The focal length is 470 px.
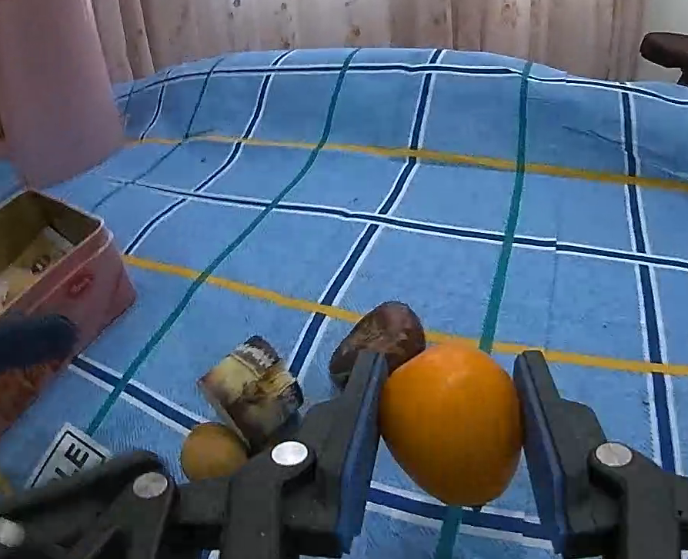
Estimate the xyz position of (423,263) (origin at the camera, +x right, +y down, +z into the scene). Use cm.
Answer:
(4.1, -0.8, 24.3)

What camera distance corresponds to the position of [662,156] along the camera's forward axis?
0.254 meters

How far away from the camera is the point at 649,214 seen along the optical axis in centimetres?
24.2

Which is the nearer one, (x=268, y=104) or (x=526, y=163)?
(x=526, y=163)

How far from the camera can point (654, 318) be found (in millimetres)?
184

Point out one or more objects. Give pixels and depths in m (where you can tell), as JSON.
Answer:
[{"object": "pink tin", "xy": [18, 304]}, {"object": "dark brown fruit", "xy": [382, 337], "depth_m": 0.175}, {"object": "blue checked cloth", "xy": [596, 204], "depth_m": 0.258}]

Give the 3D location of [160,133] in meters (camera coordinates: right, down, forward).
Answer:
(-0.198, -0.145, 0.452)

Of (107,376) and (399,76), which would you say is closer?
(107,376)

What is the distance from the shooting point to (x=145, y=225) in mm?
315

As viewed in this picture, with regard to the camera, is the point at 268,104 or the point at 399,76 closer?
the point at 399,76

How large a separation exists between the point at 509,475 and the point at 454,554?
0.167 ft

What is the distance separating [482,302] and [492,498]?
122 mm

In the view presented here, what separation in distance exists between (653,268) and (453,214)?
12.0 cm

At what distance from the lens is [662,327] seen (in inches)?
7.03

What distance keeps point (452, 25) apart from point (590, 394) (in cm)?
139.3

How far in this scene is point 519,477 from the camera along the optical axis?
0.475ft

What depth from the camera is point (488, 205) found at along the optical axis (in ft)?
0.902

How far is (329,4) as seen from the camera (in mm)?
1106
